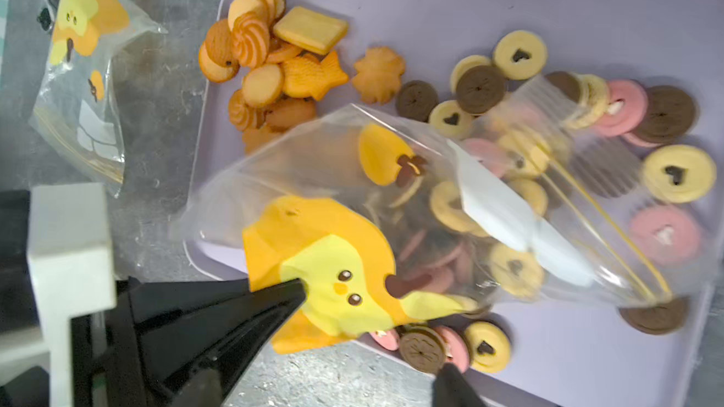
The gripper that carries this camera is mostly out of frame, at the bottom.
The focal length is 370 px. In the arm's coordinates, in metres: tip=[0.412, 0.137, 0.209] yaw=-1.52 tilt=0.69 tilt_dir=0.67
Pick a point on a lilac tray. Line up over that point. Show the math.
Lilac tray: at (676, 17)
Going straight down, the gripper lands at: (410, 314)
Error right in the picture ≈ 0.138 m
Error up in the picture ≈ 0.157 m
Picture right, in the arm's axes = (cos(yaw), sin(yaw)) = (cos(-1.52), sin(-1.52)) = (0.051, -0.999)
Picture up, in the arm's axes = (-sin(yaw), cos(yaw)) = (0.999, 0.051)
Move = error right × picture right + error up × picture up = 0.138 × (0.051, -0.999) + 0.157 × (0.999, 0.051) = (0.164, -0.130) m
Goal = tip + move = (0.412, 0.137) + (0.164, -0.130) = (0.576, 0.007) m
Distance to move = √(0.164² + (-0.130)²) = 0.209 m
Lined up before moving (within 0.02 m)? 0.209 ≥ 0.02, so no
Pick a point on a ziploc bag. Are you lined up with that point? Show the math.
Ziploc bag: at (100, 19)
Going straight down, the gripper lands at: (410, 314)
Error right in the picture ≈ -0.317 m
Error up in the picture ≈ 0.231 m
Picture right, in the arm's axes = (cos(yaw), sin(yaw)) = (cos(-1.52), sin(-1.52)) = (0.051, -0.999)
Picture up, in the arm's axes = (-sin(yaw), cos(yaw)) = (0.999, 0.051)
Move = error right × picture right + error up × picture up = -0.317 × (0.051, -0.999) + 0.231 × (0.999, 0.051) = (0.215, 0.328) m
Goal = tip + move = (0.412, 0.137) + (0.215, 0.328) = (0.627, 0.465) m
Distance to move = √(0.215² + 0.328²) = 0.392 m
Lined up (within 0.02 m)? 0.392 ≥ 0.02, so no
